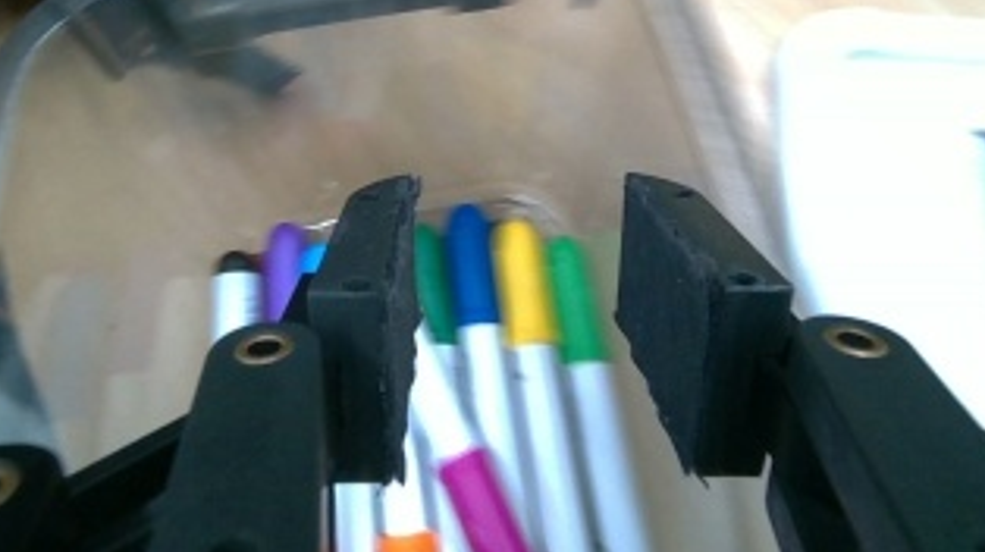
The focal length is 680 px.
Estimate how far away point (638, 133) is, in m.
0.18
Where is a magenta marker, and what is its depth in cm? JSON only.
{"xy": [465, 472], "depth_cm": 20.8}
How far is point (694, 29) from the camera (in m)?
0.15
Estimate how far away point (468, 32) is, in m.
0.20
